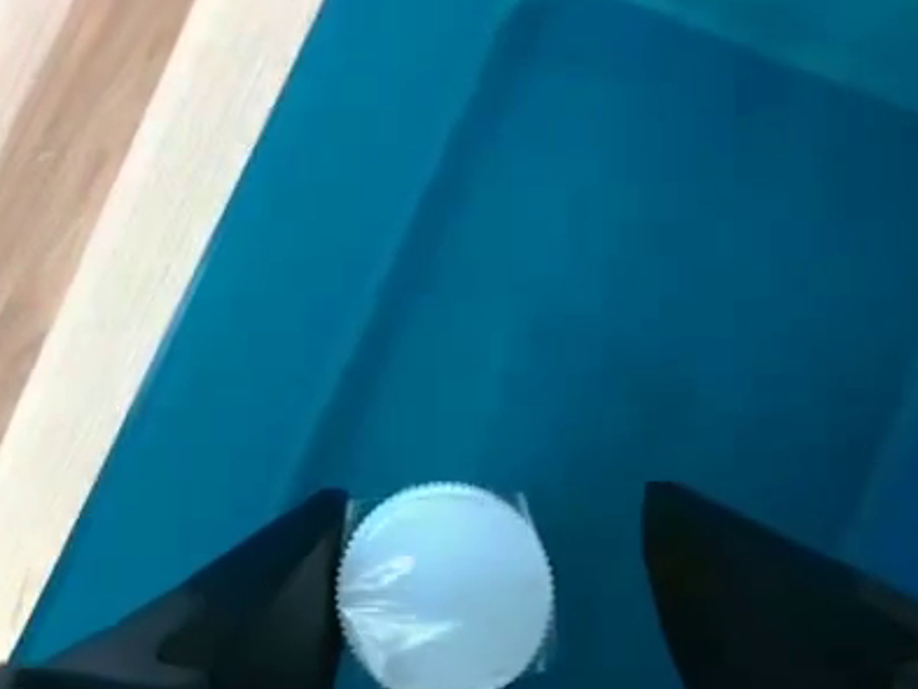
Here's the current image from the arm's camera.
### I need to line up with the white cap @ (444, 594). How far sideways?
Left: 7 mm.

